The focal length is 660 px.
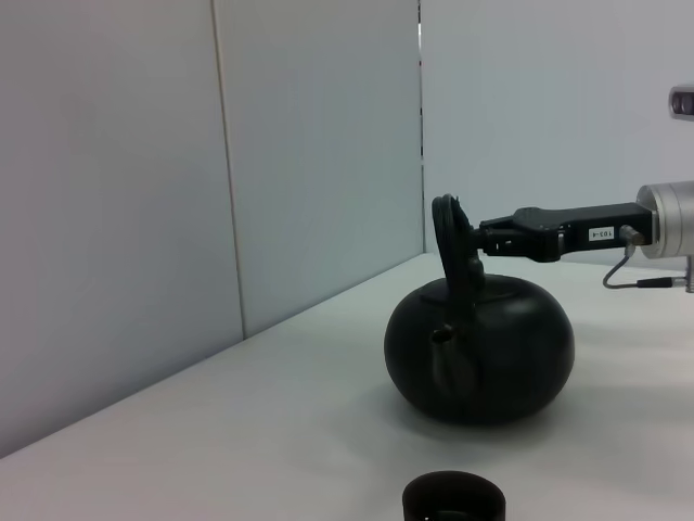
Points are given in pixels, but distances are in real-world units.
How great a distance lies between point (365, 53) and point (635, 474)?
0.582 m

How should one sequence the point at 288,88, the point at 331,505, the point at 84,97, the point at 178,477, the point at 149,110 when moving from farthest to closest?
1. the point at 288,88
2. the point at 149,110
3. the point at 84,97
4. the point at 178,477
5. the point at 331,505

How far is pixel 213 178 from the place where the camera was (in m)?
0.613

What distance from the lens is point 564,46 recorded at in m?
0.829

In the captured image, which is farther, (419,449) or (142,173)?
(142,173)

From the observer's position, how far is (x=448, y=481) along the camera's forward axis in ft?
1.161

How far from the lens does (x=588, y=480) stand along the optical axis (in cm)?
39.2

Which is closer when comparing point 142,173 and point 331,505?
point 331,505

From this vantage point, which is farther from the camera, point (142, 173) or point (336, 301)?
point (336, 301)

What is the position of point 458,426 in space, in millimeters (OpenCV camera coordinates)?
(83, 115, 466)

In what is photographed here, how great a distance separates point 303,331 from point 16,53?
0.364 m

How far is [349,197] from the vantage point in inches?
31.86

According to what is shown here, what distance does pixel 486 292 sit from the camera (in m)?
0.448

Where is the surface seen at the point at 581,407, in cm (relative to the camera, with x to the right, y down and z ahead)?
(17.5, 10.5, 48.2)

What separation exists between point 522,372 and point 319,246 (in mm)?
372

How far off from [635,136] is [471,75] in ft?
0.741

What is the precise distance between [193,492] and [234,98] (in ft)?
1.212

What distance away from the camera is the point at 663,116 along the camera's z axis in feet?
2.595

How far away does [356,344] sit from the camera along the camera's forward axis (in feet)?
2.084

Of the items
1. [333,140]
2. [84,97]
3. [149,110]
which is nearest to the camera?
[84,97]

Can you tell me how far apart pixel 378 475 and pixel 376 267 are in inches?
19.19

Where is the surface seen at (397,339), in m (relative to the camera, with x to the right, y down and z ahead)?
(0.041, 0.054, 0.465)

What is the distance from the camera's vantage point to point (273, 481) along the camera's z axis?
41.3 centimetres
